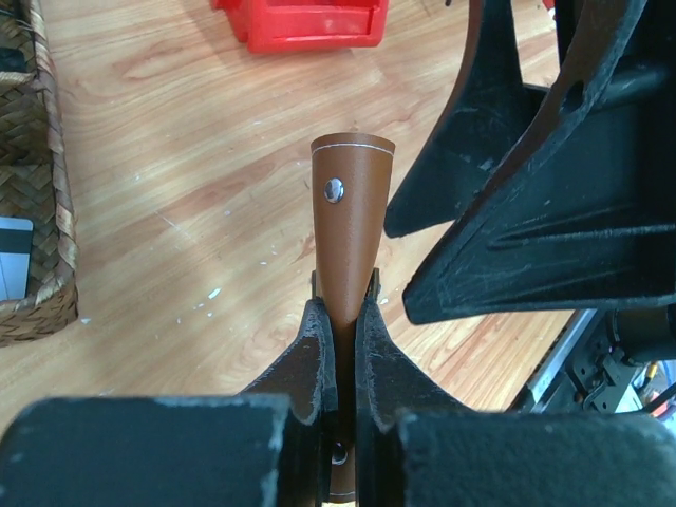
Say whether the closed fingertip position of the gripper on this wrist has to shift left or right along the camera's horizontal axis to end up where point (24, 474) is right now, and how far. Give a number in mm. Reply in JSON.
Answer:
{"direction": "left", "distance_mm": 25}

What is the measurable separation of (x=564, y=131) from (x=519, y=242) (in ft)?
0.112

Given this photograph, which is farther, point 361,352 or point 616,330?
point 616,330

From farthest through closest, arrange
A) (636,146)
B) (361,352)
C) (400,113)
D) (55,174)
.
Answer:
(400,113) > (55,174) > (636,146) > (361,352)

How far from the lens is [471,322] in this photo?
14.83 inches

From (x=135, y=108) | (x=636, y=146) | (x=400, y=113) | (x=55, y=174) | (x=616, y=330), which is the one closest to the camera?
(x=636, y=146)

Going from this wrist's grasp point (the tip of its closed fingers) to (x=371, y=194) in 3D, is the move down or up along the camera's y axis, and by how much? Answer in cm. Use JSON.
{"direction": "up", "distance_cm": 3.5}

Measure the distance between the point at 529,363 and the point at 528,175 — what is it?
12.67 inches

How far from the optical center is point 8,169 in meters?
0.246

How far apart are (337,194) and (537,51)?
0.546 metres

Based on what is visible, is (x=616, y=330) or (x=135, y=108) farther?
(x=616, y=330)

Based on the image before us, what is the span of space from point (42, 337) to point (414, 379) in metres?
0.212

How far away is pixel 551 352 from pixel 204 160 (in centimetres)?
35.1

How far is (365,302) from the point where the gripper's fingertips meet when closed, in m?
0.023

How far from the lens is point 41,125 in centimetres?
21.9

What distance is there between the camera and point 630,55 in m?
0.113

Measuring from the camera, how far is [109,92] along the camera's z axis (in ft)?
0.931

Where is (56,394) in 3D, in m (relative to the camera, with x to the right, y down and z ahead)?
(-0.140, 0.071, 0.230)

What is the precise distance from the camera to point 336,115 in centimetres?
36.7

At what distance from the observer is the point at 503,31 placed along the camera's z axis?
0.188 metres

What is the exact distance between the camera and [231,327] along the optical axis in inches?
11.05

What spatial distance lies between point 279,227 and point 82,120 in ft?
0.435

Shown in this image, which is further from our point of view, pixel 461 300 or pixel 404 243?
pixel 404 243

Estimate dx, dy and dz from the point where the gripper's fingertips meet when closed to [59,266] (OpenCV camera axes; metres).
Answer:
(-0.109, -0.014, 0.026)

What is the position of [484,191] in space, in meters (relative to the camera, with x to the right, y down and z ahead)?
(0.044, -0.018, 0.135)

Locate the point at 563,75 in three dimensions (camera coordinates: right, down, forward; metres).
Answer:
(0.059, -0.047, 0.117)

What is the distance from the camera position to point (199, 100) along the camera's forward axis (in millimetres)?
312
